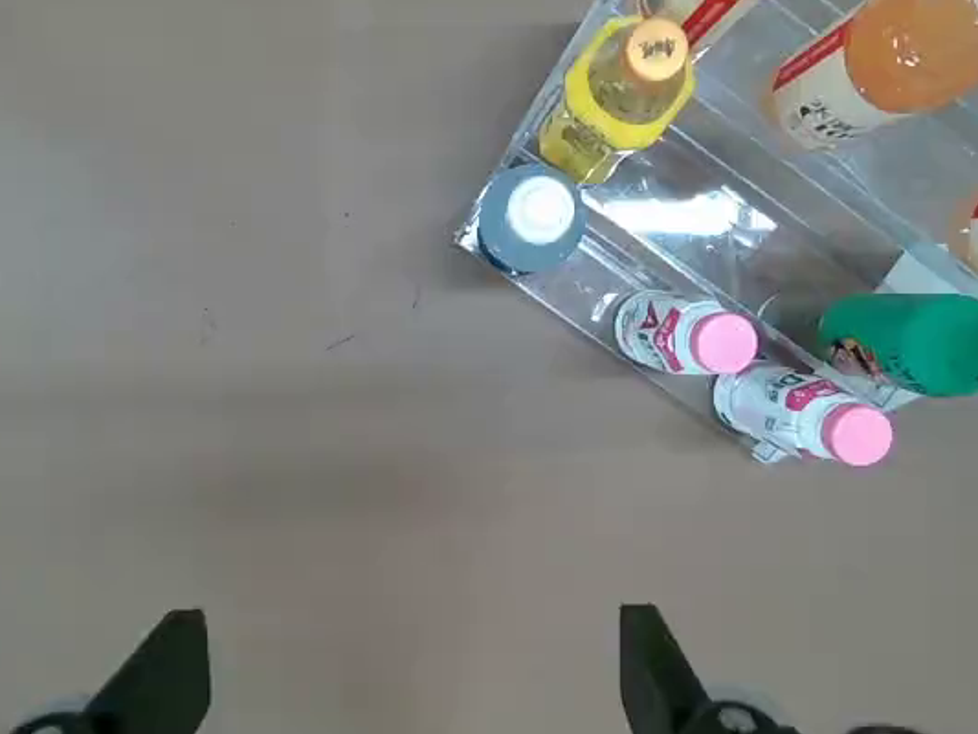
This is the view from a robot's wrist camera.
lateral correction for the green bottle = right
the cap located at (857, 433) lateral position vs fingertips = right: 26.5 cm
the green bottle forward offset from the jaw tips along the gripper's pointing direction = 27.2 cm
